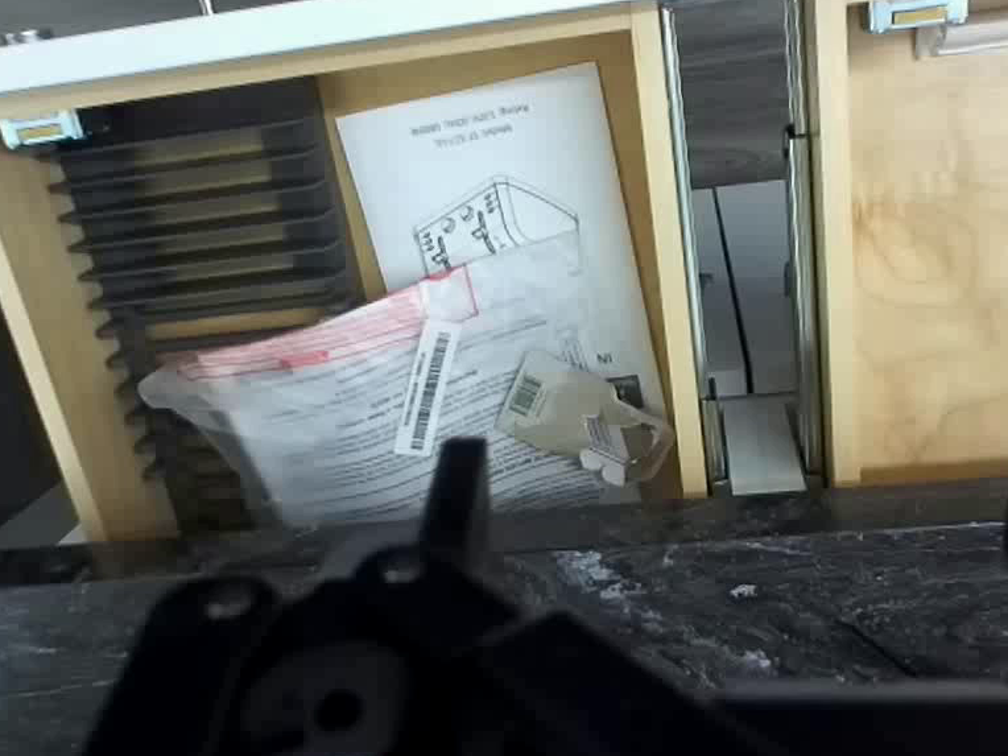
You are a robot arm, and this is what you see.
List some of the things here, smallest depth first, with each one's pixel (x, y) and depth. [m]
1. white instruction booklet: [453, 180]; 0.484 m
2. clear plastic bag: [343, 420]; 0.495 m

